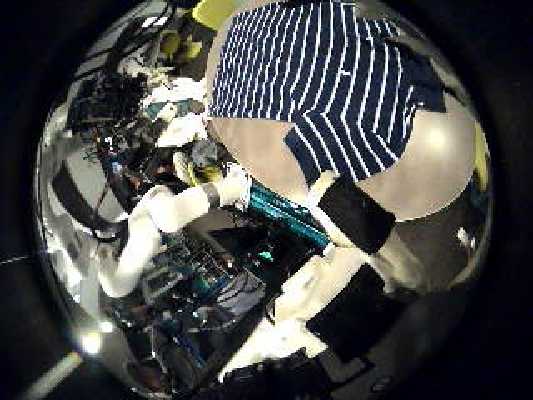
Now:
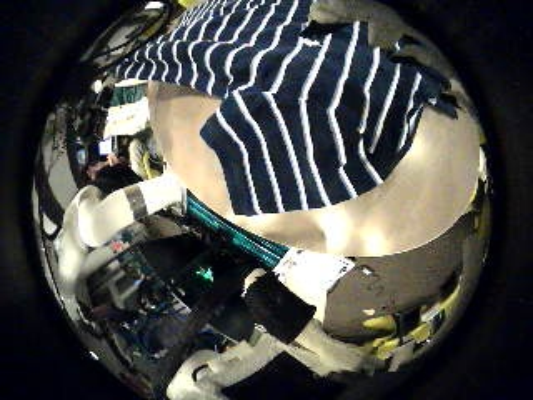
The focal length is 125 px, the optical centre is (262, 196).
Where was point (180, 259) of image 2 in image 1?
[245, 244]
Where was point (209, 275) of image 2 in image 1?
[269, 256]
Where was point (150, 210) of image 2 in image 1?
[222, 203]
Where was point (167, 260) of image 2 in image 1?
[234, 244]
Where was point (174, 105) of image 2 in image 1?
[246, 120]
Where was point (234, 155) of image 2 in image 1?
[307, 155]
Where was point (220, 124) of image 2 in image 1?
[299, 135]
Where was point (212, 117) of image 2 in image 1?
[293, 131]
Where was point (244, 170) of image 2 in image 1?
[314, 164]
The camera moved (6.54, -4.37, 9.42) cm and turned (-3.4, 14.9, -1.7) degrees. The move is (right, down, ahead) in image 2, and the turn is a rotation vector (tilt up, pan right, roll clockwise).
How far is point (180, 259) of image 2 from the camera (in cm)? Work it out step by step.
Same point in image 1: (245, 244)
Lens distortion: too large to triangulate
Estimated depth ~ 29.4 cm
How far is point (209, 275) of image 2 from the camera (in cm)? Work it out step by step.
Same point in image 1: (269, 256)
Lens distortion: too large to triangulate
Estimated depth ~ 29.6 cm
